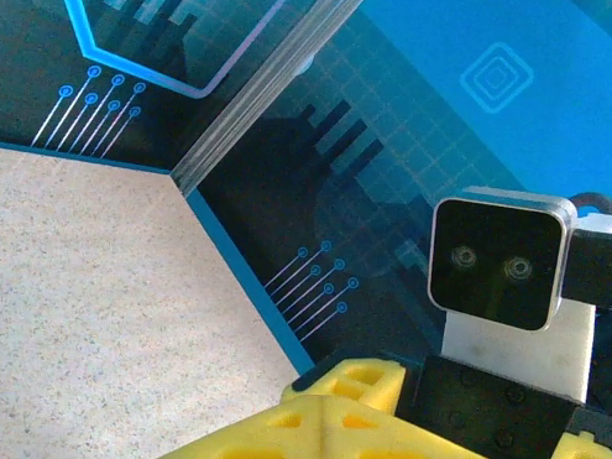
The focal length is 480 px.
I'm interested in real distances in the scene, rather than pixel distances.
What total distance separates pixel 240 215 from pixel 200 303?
0.232 metres

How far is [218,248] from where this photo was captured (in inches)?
31.66

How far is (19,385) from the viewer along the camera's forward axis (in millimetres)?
407

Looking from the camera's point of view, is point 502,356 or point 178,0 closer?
point 502,356

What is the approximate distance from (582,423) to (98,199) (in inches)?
25.24

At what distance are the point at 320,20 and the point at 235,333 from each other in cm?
48.7

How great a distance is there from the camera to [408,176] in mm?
706

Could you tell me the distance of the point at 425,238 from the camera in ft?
2.270

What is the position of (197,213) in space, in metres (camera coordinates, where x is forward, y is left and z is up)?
(0.834, 0.187, 0.027)

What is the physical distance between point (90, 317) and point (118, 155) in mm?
335

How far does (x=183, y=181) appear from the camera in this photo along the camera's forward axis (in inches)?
34.29

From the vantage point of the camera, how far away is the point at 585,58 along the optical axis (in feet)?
1.958

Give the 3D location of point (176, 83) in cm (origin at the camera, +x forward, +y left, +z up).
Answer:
(71.7, 19.1, 21.4)

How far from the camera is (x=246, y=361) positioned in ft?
2.111

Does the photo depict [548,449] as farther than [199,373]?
No

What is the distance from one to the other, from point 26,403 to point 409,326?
490 mm

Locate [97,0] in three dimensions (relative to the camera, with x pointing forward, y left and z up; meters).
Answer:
(0.545, 0.233, 0.255)

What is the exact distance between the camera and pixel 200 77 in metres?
0.734

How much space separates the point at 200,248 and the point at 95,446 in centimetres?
37.4

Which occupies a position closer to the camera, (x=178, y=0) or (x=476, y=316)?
(x=476, y=316)

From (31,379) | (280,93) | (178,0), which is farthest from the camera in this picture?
(280,93)

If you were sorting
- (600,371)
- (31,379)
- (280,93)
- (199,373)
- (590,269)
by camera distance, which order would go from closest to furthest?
(590,269) → (600,371) → (31,379) → (199,373) → (280,93)

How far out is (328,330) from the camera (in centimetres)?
76.4
